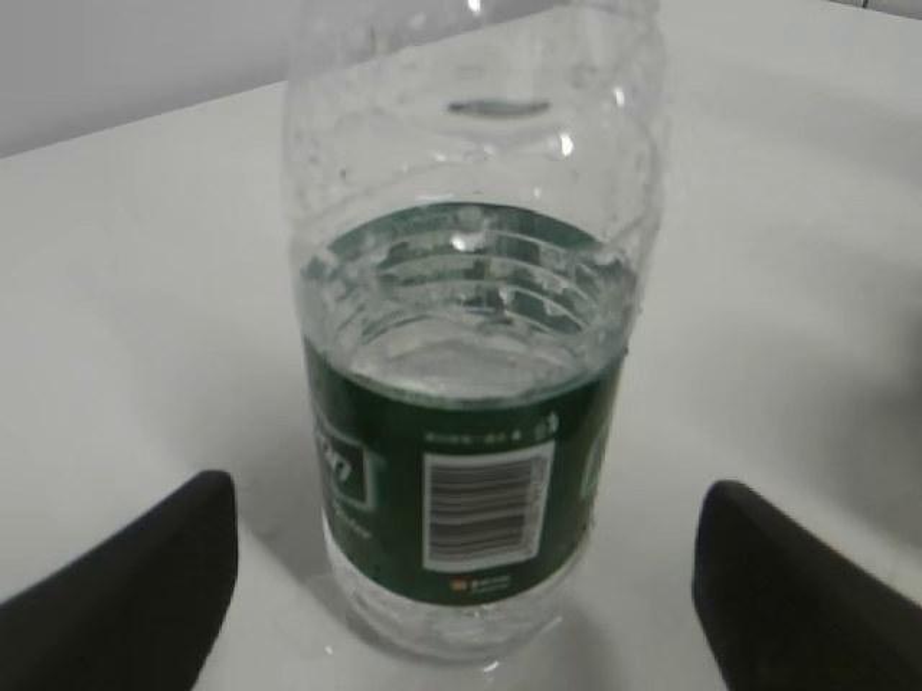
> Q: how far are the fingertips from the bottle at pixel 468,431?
Roughly 2.1 cm
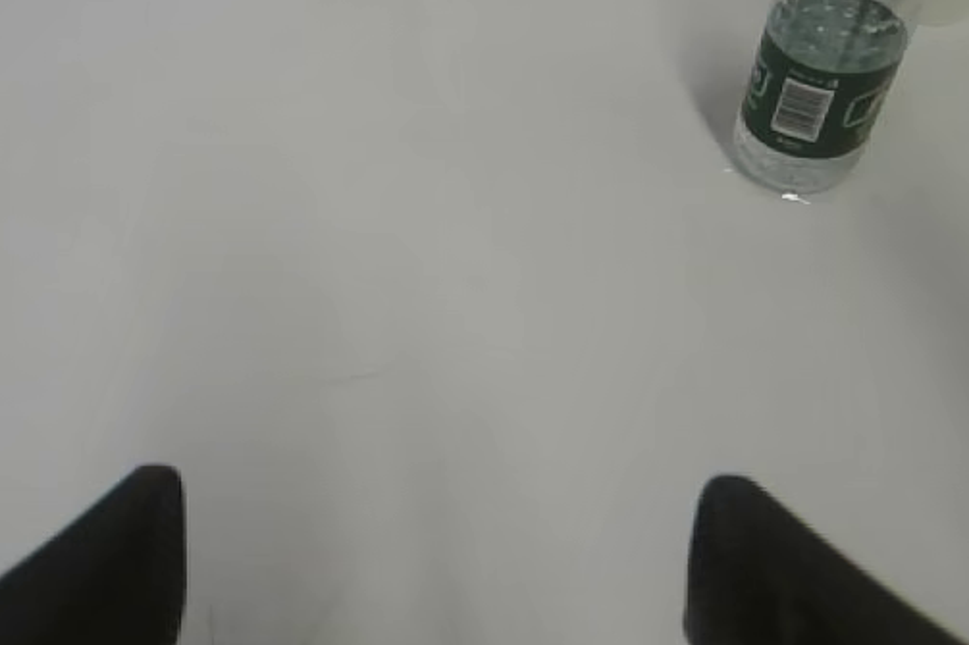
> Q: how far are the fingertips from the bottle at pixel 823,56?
Roughly 36.0 cm
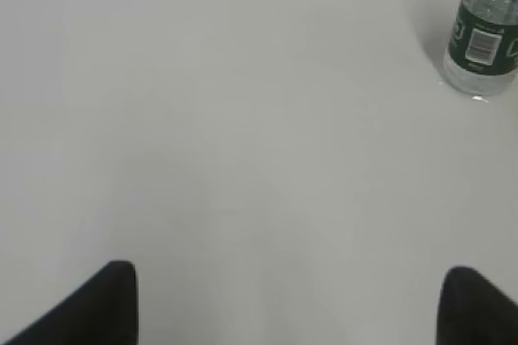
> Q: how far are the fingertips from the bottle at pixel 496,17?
Roughly 36.0 cm
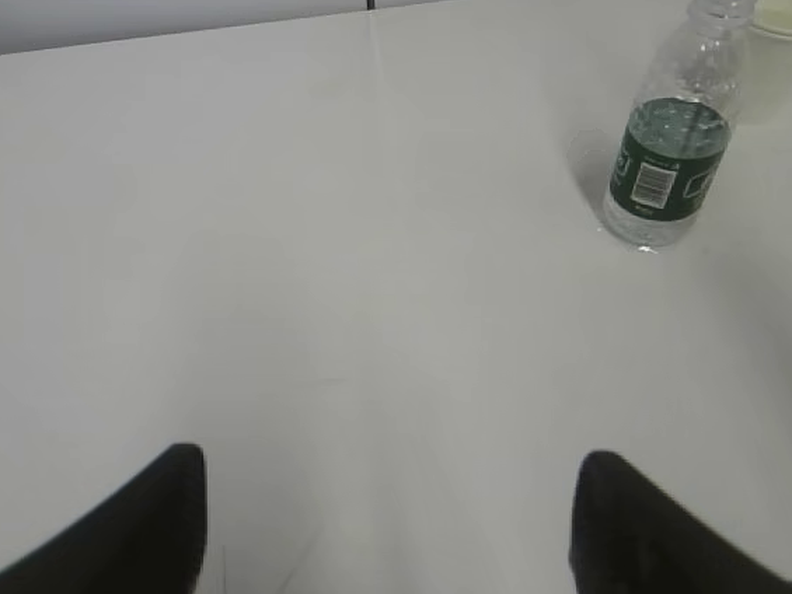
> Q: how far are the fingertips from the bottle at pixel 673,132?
Roughly 36.1 cm
